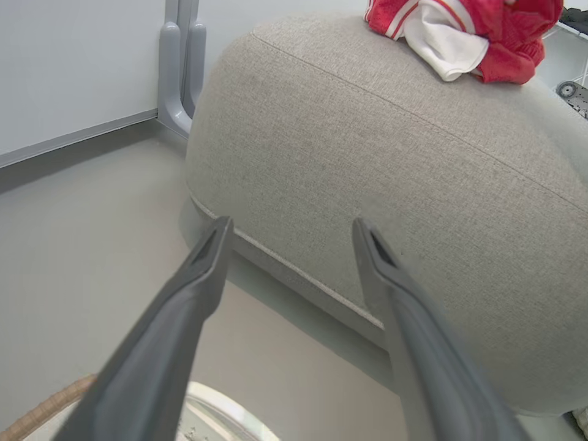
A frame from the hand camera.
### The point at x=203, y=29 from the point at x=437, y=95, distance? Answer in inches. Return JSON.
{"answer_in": 18.9}

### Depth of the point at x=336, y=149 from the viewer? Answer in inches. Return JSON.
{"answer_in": 10.7}

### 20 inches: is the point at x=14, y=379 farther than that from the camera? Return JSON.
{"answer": false}

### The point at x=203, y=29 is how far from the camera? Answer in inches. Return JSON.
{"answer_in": 21.5}

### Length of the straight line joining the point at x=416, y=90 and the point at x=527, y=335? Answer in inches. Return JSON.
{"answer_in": 9.8}

